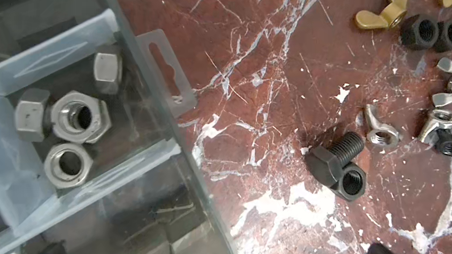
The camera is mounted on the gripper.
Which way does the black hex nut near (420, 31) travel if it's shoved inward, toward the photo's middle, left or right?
Left
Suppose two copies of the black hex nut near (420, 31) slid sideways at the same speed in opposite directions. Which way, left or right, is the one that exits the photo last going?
Left
